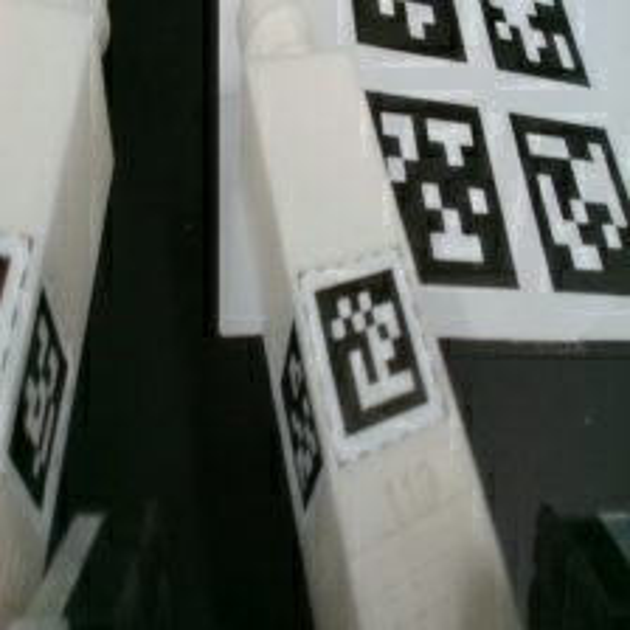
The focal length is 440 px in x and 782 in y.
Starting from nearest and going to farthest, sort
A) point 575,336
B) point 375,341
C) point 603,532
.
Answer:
point 603,532
point 375,341
point 575,336

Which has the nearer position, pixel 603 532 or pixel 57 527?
pixel 603 532

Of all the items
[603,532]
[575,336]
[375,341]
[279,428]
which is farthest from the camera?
[575,336]

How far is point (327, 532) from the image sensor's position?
3.47 inches

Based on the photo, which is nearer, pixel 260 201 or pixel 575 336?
pixel 260 201

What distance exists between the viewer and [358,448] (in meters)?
0.087

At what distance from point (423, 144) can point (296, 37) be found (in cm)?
5.8

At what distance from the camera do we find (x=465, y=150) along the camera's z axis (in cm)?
16.6

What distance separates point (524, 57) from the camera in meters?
0.193

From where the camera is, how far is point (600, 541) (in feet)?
0.241

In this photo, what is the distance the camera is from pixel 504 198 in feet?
0.534

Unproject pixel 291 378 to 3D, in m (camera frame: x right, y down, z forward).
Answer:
(-0.007, 0.009, 0.102)

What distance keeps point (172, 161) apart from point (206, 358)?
0.040 m

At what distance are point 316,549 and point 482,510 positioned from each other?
34 mm

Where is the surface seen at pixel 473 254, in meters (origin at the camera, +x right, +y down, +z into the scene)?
(0.052, -0.011, 0.151)

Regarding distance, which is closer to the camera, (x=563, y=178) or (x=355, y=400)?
(x=355, y=400)

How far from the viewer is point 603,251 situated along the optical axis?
0.542ft

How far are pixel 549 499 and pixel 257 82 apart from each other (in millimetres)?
104

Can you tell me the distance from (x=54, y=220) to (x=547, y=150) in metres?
0.169

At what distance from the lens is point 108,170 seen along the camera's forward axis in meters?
0.125

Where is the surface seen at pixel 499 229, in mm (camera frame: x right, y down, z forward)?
(63, -16, 157)

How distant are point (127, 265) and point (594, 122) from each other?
0.186 meters

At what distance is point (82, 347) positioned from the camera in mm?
112
